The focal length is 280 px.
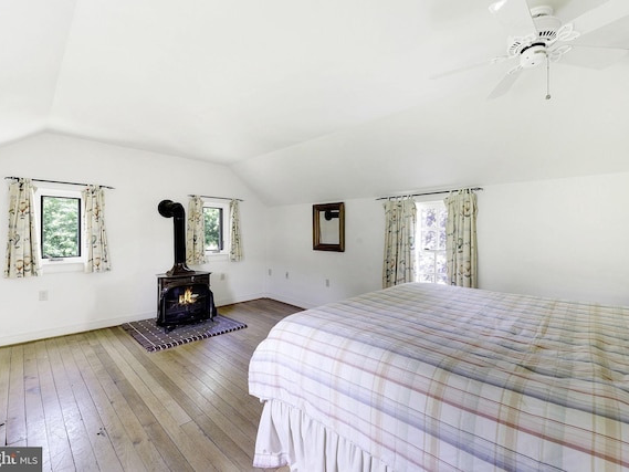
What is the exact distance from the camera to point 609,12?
1.51 m

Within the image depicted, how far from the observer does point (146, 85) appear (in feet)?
7.69

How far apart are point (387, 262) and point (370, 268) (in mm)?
403

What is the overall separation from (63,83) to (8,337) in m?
3.11

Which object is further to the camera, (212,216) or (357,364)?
(212,216)

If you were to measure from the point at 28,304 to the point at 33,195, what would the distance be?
4.40ft

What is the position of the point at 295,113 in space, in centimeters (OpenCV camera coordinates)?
(-19, -125, 290)

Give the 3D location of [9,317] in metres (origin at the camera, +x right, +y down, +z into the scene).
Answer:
(-3.61, 0.97, 3.44)

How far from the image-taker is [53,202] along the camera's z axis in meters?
3.82

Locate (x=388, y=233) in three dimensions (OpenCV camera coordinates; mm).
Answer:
(1096, -34, 4155)

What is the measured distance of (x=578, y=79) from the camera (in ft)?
6.82

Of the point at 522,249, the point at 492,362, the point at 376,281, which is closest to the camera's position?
the point at 492,362

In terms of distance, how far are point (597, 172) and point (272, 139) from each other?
3504mm

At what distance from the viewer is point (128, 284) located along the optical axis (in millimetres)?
4269

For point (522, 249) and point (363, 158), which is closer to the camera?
point (522, 249)

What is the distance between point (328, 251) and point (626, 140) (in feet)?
12.3

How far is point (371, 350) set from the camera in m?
1.34

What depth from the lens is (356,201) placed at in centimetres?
468

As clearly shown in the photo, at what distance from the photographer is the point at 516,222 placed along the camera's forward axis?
3167 mm

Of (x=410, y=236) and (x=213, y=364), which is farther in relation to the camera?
(x=410, y=236)

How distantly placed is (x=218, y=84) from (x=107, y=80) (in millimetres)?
844

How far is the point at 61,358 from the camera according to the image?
3.08m

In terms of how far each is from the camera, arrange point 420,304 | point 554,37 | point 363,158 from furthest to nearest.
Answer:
point 363,158, point 420,304, point 554,37
